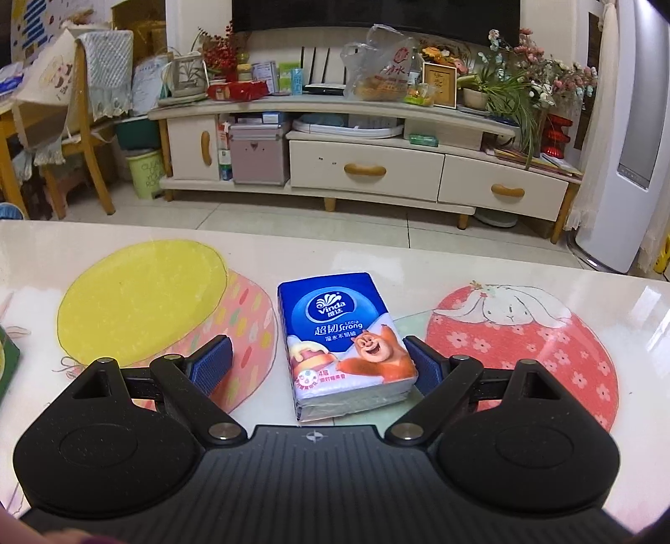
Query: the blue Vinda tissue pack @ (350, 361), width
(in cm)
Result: 4.9 centimeters
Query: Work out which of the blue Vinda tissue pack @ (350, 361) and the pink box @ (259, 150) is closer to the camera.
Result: The blue Vinda tissue pack
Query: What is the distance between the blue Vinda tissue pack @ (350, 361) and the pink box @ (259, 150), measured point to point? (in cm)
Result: 92.8 centimeters
